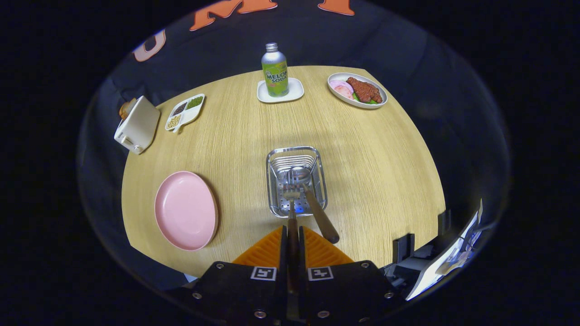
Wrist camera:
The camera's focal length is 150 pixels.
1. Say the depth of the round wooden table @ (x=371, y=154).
0.308 m
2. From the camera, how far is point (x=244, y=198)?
0.282 m
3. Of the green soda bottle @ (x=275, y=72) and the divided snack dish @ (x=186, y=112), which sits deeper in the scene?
The divided snack dish
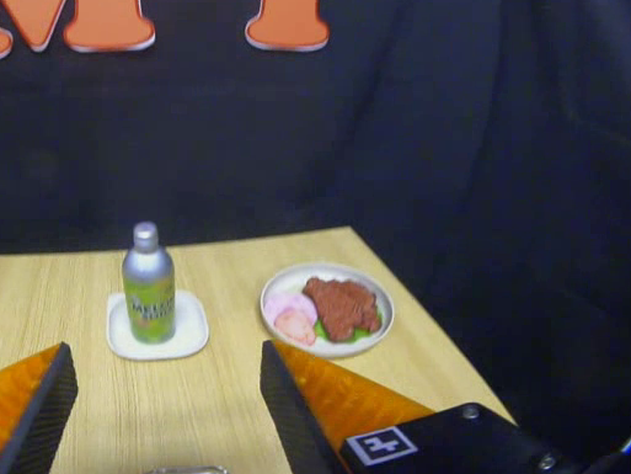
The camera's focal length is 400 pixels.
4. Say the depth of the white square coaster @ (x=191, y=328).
0.536 m
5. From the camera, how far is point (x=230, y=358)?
0.508 m
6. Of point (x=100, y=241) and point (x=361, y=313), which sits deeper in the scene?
Point (x=100, y=241)
